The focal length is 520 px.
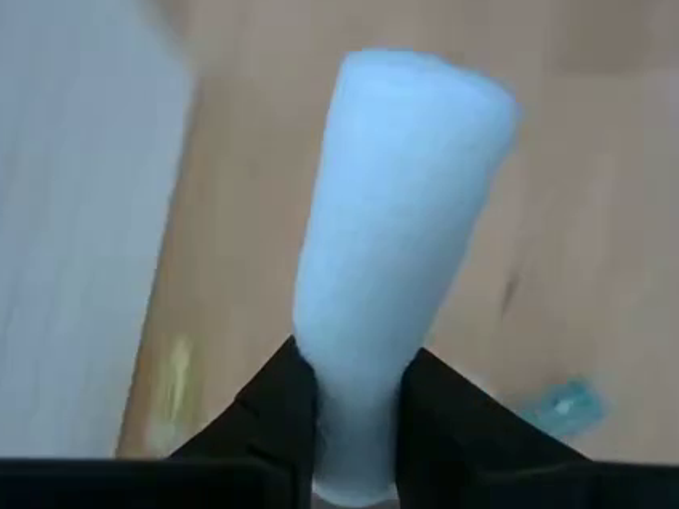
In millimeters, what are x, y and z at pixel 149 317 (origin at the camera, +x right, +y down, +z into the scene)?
(-121, 40, 319)

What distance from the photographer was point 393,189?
77 millimetres

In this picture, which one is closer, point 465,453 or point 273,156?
point 465,453

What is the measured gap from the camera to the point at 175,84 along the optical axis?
0.303 meters

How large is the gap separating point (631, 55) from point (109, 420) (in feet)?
1.202

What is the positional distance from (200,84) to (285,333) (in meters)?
0.181

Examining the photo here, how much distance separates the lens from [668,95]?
0.319 m

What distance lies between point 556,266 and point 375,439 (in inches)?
9.81

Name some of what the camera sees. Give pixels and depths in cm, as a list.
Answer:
- white roll (401, 247): 8.0 cm

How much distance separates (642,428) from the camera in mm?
291

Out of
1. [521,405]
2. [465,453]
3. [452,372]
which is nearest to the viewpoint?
[465,453]

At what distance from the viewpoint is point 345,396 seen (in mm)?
88

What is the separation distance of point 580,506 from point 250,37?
0.365m

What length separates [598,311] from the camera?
0.303 m

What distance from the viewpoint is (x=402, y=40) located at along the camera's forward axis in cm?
34.3

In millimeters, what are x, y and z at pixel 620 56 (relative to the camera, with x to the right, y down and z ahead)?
(166, -117, 326)

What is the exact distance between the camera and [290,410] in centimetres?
7.0

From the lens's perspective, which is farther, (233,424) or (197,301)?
(197,301)
